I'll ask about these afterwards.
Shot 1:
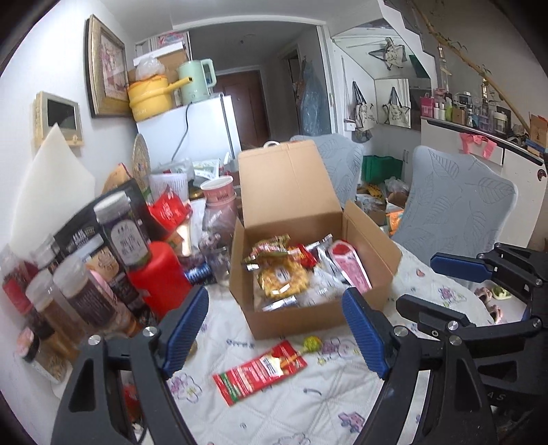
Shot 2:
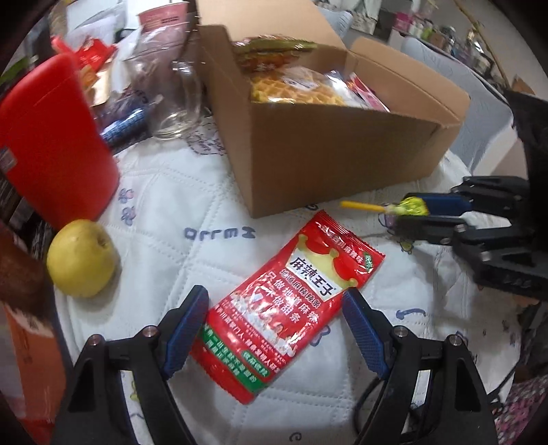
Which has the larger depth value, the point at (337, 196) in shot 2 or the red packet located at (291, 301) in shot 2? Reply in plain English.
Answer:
Comparing the red packet located at (291, 301) in shot 2 and the point at (337, 196) in shot 2, the more distant object is the point at (337, 196) in shot 2.
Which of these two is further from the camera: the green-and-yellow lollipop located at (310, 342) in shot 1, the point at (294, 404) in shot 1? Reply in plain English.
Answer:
Of the green-and-yellow lollipop located at (310, 342) in shot 1 and the point at (294, 404) in shot 1, the one sitting further away is the green-and-yellow lollipop located at (310, 342) in shot 1.
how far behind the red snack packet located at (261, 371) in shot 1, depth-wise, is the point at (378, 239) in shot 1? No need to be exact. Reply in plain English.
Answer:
Depth-wise, the point at (378, 239) in shot 1 exceeds the red snack packet located at (261, 371) in shot 1 by 7 cm.
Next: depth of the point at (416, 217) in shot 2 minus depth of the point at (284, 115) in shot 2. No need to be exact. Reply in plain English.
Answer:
Depth-wise, the point at (416, 217) in shot 2 exceeds the point at (284, 115) in shot 2 by 3 cm.
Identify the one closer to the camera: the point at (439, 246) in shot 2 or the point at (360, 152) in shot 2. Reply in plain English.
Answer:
Weighing the point at (439, 246) in shot 2 against the point at (360, 152) in shot 2 for camera distance, the nearer is the point at (360, 152) in shot 2.
